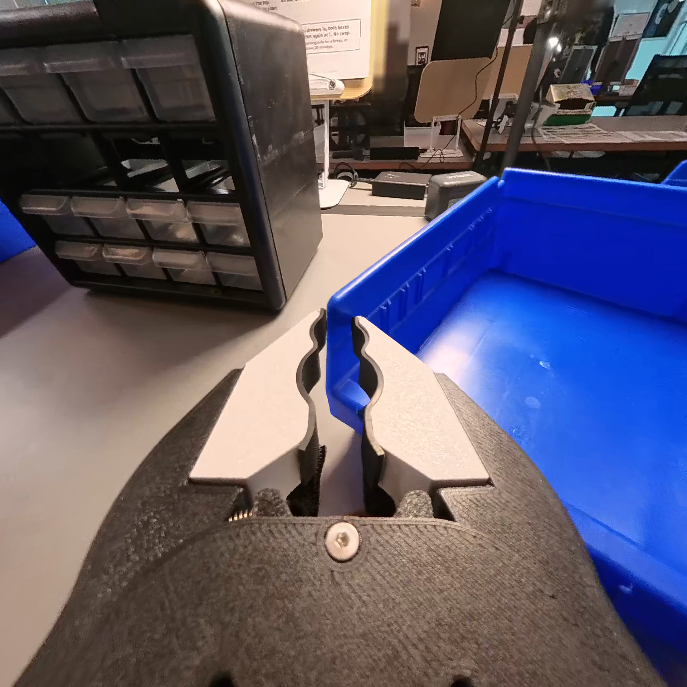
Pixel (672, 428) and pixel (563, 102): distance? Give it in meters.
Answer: 2.212
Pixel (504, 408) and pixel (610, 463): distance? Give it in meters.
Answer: 0.062
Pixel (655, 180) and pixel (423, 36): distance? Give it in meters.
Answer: 1.426
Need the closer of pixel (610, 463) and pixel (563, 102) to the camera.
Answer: pixel (610, 463)
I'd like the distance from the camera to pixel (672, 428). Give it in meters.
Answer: 0.189
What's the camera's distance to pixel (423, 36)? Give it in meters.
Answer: 1.371
